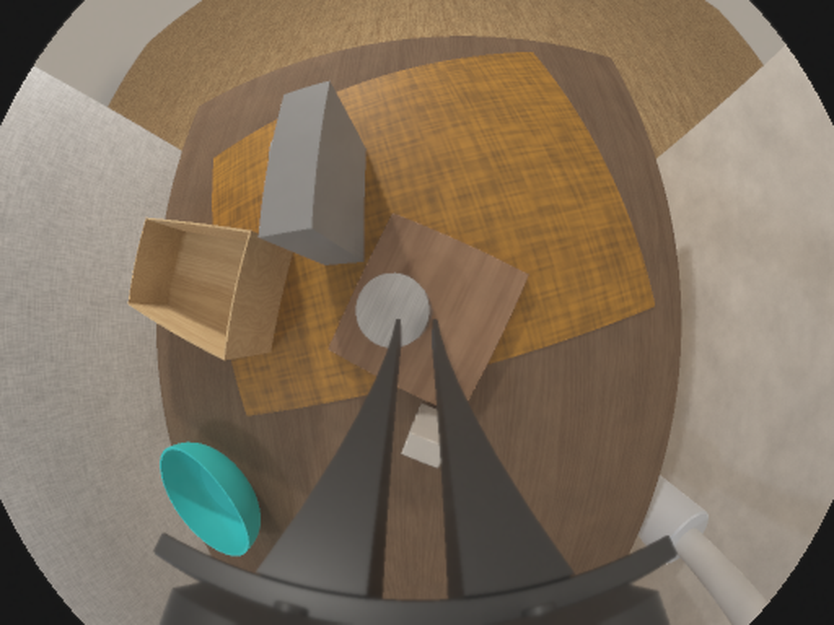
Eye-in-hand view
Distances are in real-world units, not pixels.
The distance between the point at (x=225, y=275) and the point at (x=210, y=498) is 288 mm.
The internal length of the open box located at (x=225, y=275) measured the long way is 178 mm.
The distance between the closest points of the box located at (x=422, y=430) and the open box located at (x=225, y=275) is 143 mm.
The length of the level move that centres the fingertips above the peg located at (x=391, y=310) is 24 mm.
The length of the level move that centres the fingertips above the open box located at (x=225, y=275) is 226 mm.
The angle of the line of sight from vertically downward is 7°.
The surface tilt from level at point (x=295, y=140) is 0°.
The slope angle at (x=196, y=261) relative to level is 0°.
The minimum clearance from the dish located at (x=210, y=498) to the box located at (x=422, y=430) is 187 mm.
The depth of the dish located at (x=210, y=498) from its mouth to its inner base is 51 mm.
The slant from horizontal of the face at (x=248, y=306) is 90°.
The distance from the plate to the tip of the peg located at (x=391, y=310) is 31 mm.
